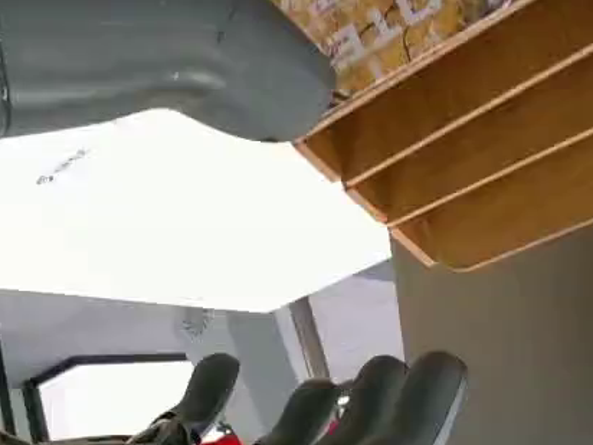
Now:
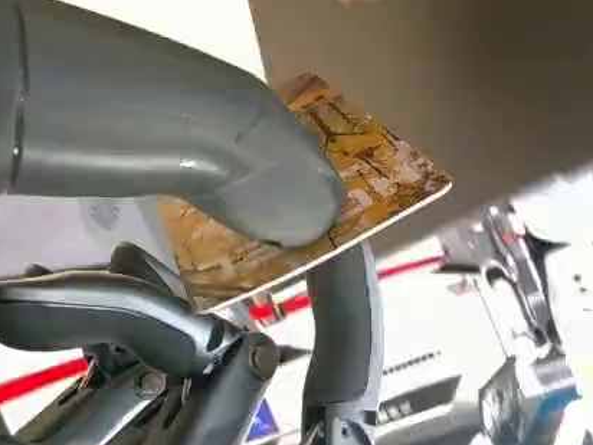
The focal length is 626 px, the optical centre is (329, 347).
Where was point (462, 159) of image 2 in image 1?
out of view
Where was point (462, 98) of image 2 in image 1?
out of view
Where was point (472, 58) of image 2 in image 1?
out of view
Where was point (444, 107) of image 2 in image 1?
[585, 365]
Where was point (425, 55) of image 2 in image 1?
[568, 308]
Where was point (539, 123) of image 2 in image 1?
out of view
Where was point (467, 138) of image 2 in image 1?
out of view
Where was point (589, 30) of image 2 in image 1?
out of view
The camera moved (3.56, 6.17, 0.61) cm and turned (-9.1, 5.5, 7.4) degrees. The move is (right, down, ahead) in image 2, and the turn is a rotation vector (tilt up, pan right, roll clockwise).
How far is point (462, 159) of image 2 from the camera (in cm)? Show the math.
Same point in image 1: out of view, so can't triangulate
Estimated depth ≈ 28.8 cm
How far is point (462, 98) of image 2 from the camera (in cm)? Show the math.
Same point in image 1: out of view, so can't triangulate
Estimated depth ≈ 29.2 cm
